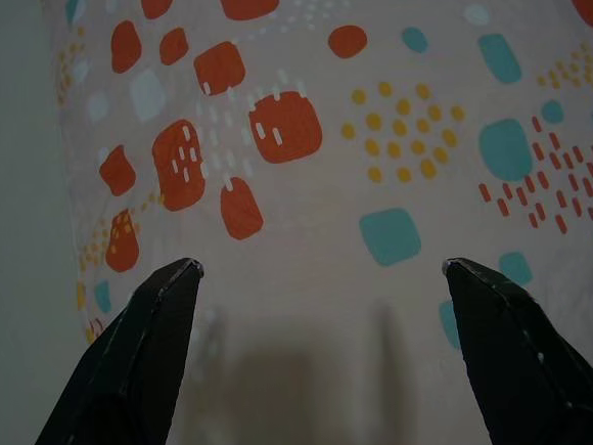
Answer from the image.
Prompt: What's the spatial distance between point x=378, y=398 and point x=197, y=379?
a. 87mm
b. 20mm
c. 185mm
d. 41mm
Response: a. 87mm

Prompt: What's the spatial distance between point x=336, y=230 and point x=550, y=124?
a. 121mm
b. 26mm
c. 263mm
d. 56mm
Response: a. 121mm

Prompt: What's the spatial distance between point x=445, y=426 and point x=585, y=129?
a. 162mm
b. 77mm
Response: a. 162mm

Prompt: Point x=197, y=379 — depth?
a. 204mm
b. 442mm
Response: a. 204mm

